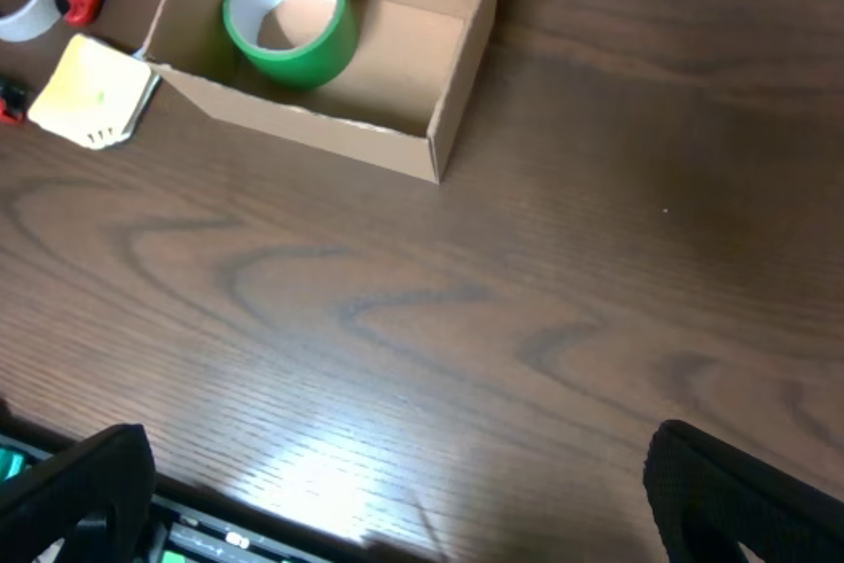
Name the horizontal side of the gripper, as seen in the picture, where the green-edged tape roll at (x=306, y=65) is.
left
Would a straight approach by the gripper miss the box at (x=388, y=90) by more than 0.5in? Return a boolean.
true
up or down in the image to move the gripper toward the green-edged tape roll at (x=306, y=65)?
up
